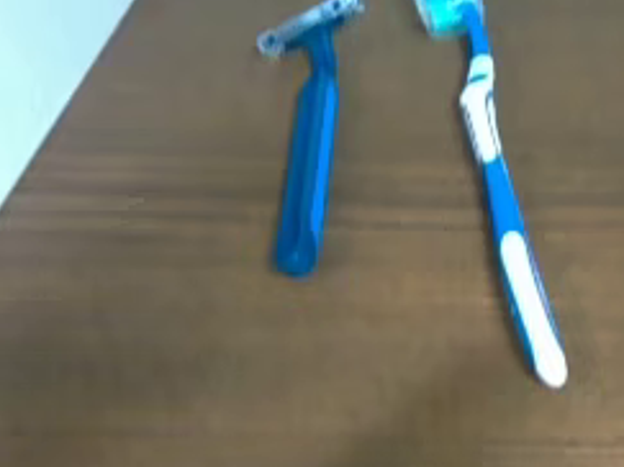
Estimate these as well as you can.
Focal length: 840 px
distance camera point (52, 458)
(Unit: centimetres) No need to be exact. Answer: 25
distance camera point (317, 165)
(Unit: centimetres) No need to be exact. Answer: 29
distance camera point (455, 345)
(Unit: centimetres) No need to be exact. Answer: 24
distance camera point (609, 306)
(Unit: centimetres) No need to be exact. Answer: 24
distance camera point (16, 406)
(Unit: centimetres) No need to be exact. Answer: 26
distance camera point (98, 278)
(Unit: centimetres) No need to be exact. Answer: 29
